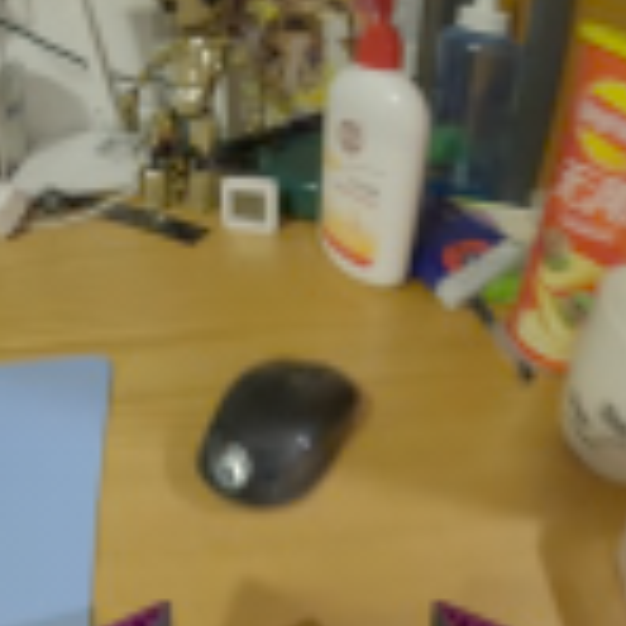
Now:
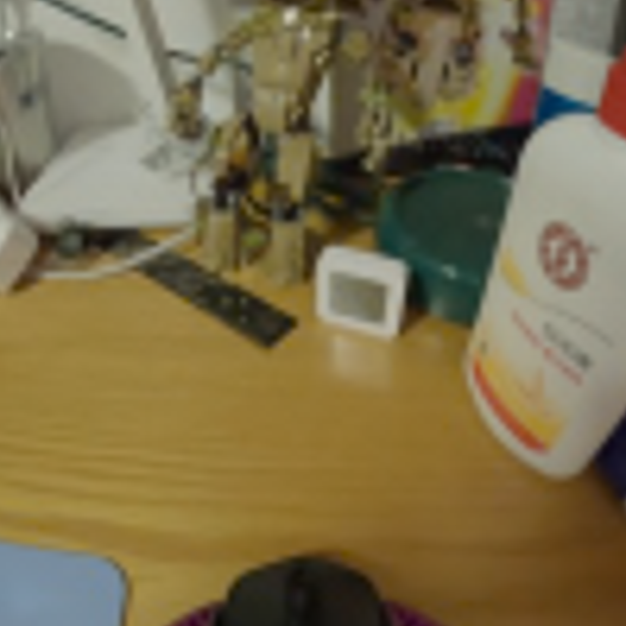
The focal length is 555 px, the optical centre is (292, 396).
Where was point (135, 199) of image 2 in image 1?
[93, 174]
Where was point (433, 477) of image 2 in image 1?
[303, 293]
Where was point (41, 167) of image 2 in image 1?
[19, 162]
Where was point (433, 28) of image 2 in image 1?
[291, 43]
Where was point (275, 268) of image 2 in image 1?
[194, 202]
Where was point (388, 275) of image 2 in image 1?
[265, 185]
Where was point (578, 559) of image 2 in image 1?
[407, 328]
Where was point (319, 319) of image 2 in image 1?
[224, 226]
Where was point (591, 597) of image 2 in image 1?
[420, 346]
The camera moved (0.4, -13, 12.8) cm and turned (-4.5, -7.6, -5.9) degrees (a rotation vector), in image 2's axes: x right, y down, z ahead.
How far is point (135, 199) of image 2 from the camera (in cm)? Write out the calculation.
In image 1: (93, 174)
Lens distortion: too large to triangulate
Depth by eye ≈ 34.1 cm
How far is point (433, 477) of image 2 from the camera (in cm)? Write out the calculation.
In image 1: (303, 293)
Lens distortion: small
Corrected for the turn = (303, 293) rotated by (4.5, 7.6, 5.9) degrees = (391, 251)
Shift in y = 251 - 477 = -226 px
Pixels from centre = 251 - 396 = -145 px
Depth = (focal length * move down - pixels from centre * move ahead) / shift = (555 * (-13) - (-145) * 12.8) / (-226) = (-7215 - (-1856)) / (-226) = -5359 / (-226) = 23.7 cm
